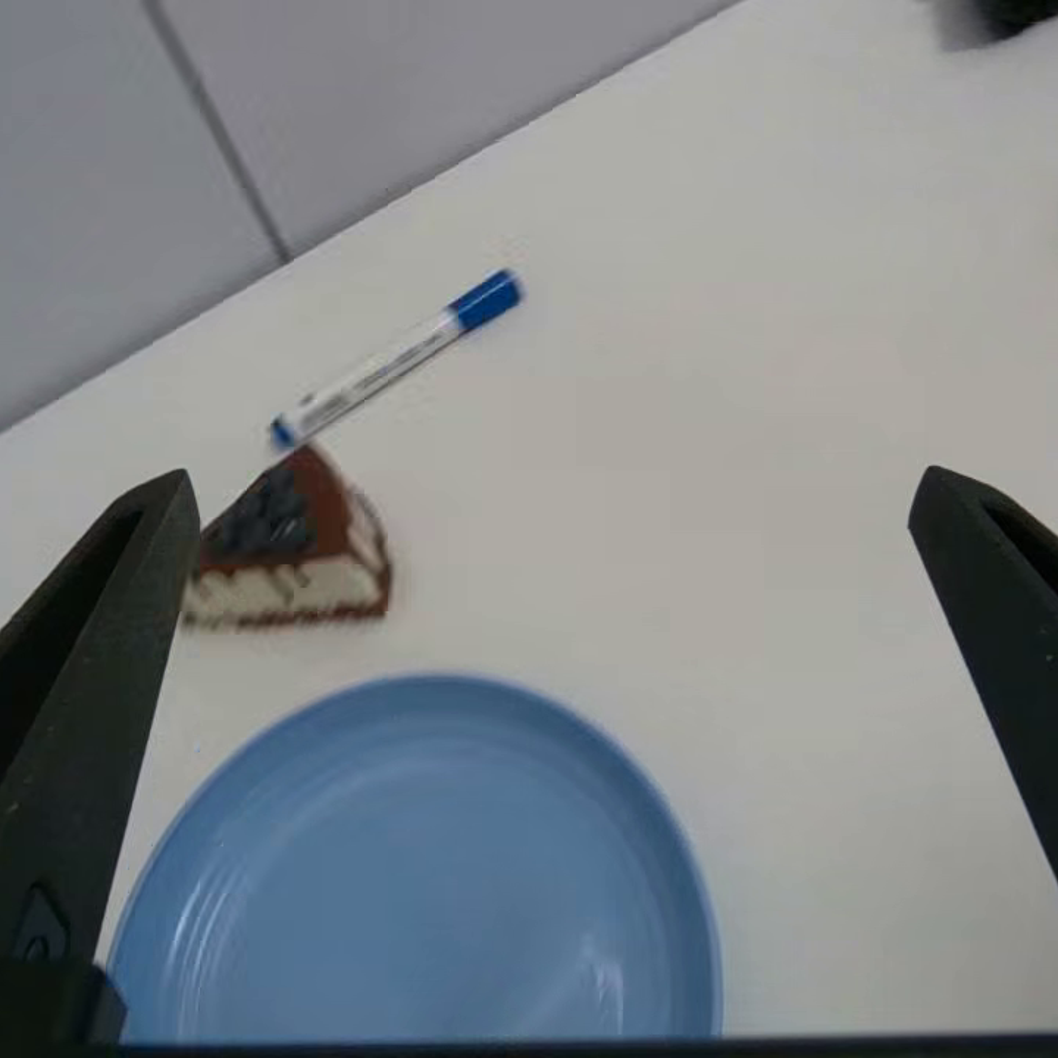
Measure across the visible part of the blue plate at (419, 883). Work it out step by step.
Physical size ~ 18.5 cm
Edge pixels: (150, 862), (689, 854)
Apparent size = sqrt((689 - 150)**2 + (862 - 854)**2) = 539 px
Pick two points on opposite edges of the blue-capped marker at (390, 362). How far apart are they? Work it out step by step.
Physical size ~ 14.4 cm
Edge pixels: (274, 438), (516, 282)
Apparent size = sqrt((516 - 274)**2 + (438 - 282)**2) = 288 px
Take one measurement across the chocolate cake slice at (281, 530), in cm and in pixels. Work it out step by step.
Physical size ~ 6.7 cm
Edge pixels: (276, 465), (289, 623)
Apparent size = sqrt((289 - 276)**2 + (623 - 465)**2) = 159 px
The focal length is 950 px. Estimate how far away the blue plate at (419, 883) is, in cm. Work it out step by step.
Depth = focal length * physical size / apparent size = 950 * 18.5 / 539 = 32.6 cm
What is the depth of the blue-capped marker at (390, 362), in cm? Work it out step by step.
Depth = focal length * physical size / apparent size = 950 * 14.4 / 288 = 47.5 cm
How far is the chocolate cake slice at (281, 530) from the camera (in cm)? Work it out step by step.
Depth = focal length * physical size / apparent size = 950 * 6.7 / 159 = 40.0 cm
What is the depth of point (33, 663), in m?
0.09
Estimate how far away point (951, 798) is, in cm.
29.8
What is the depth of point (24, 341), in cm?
52.7
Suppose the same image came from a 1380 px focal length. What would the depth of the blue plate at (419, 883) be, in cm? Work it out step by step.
Depth = focal length * physical size / apparent size = 1380 * 18.5 / 539 = 47.4 cm
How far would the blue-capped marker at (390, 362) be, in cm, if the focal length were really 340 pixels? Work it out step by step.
Depth = focal length * physical size / apparent size = 340 * 14.4 / 288 = 17.0 cm
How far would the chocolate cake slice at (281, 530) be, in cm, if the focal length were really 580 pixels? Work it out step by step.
Depth = focal length * physical size / apparent size = 580 * 6.7 / 159 = 24.4 cm
